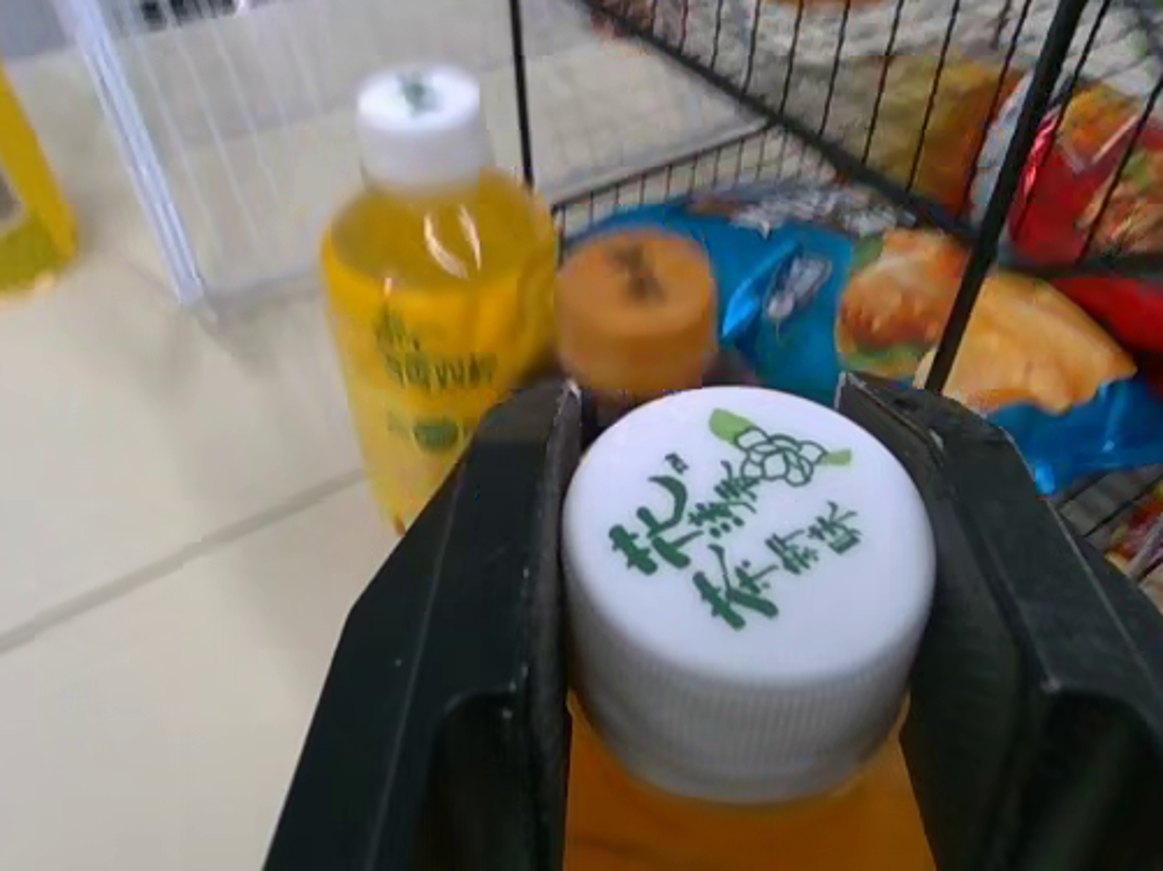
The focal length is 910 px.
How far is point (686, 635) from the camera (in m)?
0.066
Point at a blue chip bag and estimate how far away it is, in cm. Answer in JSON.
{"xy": [837, 290], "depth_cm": 26.5}
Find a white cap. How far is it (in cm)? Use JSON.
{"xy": [749, 557], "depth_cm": 7.1}
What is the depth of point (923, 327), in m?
0.253
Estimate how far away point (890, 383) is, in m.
0.089
